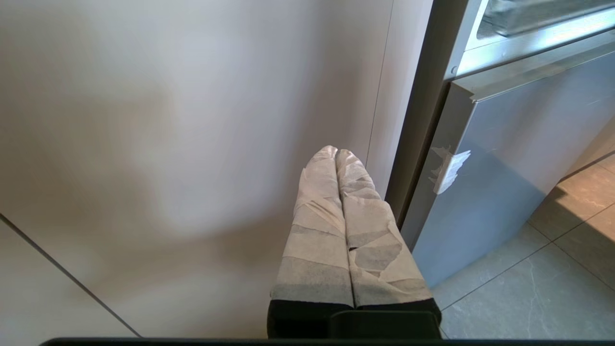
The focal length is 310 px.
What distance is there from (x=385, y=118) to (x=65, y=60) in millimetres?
398

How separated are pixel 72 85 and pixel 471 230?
2.872ft

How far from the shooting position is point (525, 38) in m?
0.512

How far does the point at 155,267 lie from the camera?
1.495 ft

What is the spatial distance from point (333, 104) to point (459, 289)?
923 mm

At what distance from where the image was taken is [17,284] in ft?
1.177

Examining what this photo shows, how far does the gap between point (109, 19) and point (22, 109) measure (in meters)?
0.104

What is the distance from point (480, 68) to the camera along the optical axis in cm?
48.8

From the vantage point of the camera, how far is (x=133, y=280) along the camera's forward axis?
1.474 ft

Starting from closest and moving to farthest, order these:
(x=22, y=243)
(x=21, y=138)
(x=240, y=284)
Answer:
(x=21, y=138) < (x=22, y=243) < (x=240, y=284)

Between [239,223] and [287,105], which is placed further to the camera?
[239,223]

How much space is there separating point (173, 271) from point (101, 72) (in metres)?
0.320

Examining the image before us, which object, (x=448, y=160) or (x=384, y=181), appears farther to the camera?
(x=384, y=181)

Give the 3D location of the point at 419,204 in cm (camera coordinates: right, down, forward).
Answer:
(22.2, 5.6, 62.7)

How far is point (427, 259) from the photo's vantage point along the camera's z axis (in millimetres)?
807

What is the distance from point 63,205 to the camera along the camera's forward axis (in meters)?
0.326

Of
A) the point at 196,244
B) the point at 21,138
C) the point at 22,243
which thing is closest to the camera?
the point at 21,138

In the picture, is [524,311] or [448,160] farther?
[524,311]

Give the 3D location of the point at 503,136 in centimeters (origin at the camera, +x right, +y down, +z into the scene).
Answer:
(33.9, -6.9, 54.6)

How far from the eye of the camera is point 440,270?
952 mm

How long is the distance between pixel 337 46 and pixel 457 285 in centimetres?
99.0

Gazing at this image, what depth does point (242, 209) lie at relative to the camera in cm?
46.7

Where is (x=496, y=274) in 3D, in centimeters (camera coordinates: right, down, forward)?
(65.4, 34.0, 109.1)
